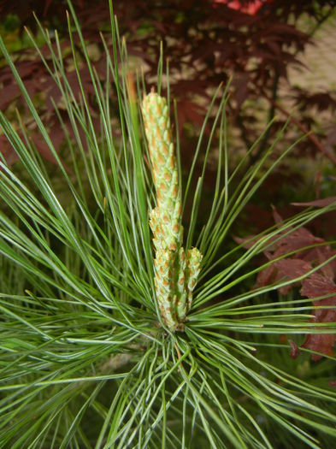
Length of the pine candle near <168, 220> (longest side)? 0.095 meters
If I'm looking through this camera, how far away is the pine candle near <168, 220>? 0.271 meters
